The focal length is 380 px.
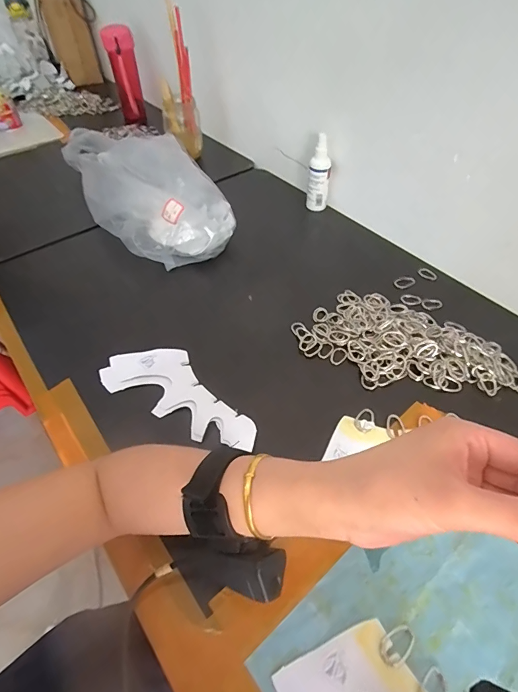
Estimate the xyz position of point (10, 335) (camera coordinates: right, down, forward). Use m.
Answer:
(-0.694, -0.029, 1.050)

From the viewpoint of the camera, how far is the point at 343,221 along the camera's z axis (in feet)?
2.44

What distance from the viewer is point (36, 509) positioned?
0.26 metres

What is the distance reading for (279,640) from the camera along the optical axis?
1.011 feet

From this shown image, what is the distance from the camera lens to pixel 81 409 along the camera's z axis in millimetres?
491

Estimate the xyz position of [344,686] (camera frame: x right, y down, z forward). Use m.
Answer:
(0.065, 0.259, 0.286)

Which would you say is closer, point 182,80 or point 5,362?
point 182,80

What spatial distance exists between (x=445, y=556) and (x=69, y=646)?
484 mm

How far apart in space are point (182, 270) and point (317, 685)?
1.760 ft

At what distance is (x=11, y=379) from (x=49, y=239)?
689 mm

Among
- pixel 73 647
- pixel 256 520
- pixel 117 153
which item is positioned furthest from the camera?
pixel 117 153

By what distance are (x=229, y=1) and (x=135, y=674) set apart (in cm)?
106.4

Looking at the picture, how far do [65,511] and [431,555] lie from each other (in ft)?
1.04

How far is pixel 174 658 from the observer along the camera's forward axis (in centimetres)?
30.1

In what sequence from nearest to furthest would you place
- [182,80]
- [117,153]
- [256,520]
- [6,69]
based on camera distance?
[256,520] → [117,153] → [182,80] → [6,69]

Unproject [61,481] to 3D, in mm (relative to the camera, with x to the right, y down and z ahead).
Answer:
(-155, 106, 295)

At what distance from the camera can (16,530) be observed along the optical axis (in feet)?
0.80

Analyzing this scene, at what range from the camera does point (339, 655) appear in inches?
11.76

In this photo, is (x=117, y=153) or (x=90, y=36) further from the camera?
(x=90, y=36)

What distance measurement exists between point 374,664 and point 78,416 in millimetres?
414

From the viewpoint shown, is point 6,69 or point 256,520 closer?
point 256,520

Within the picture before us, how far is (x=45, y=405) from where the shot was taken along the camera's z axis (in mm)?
463

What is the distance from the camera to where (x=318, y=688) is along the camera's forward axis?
287mm
